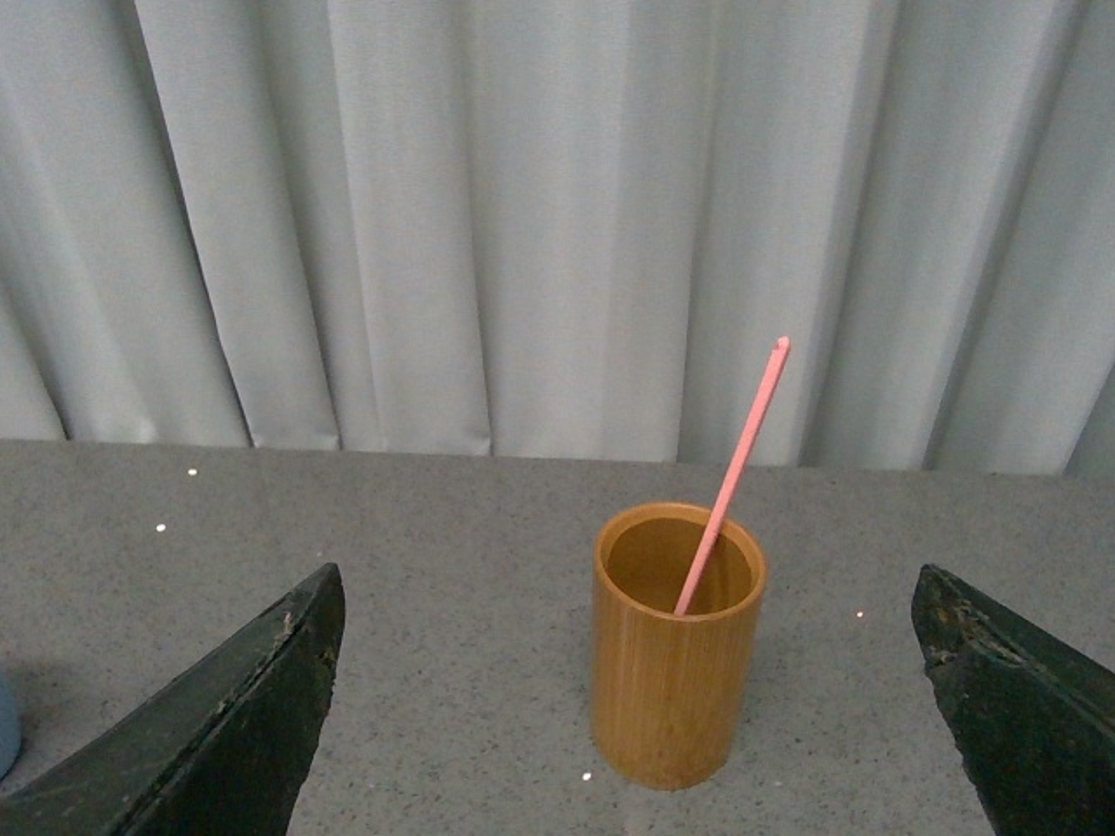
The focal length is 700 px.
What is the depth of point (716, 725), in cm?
34.2
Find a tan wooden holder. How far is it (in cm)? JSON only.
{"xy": [678, 643], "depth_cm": 30.4}
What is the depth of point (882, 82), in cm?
49.4
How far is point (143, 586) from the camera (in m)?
0.492
